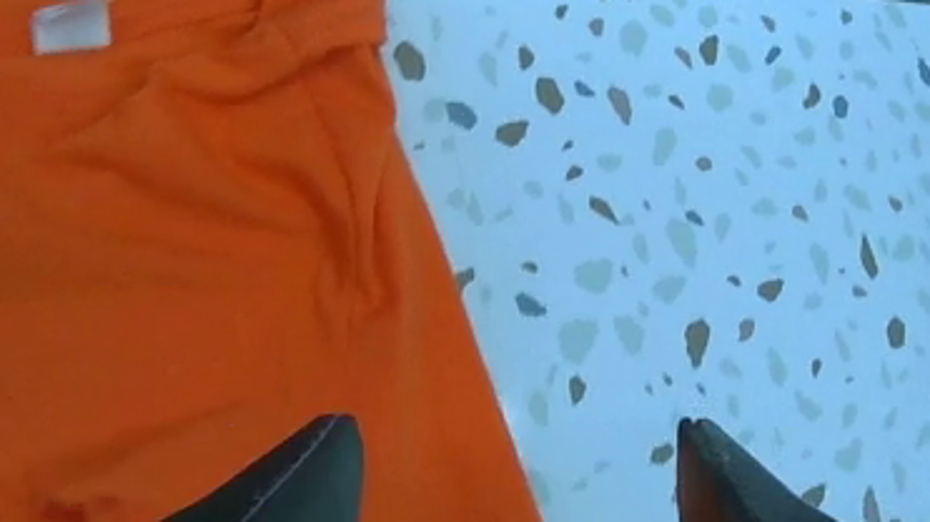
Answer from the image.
[request] The orange t-shirt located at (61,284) left of the gripper? (yes/no)
[reply] Yes
[request] Find the distance between the orange t-shirt and the camera. (Unit: centimeters) Leave out the unit.
[reply] 33.6
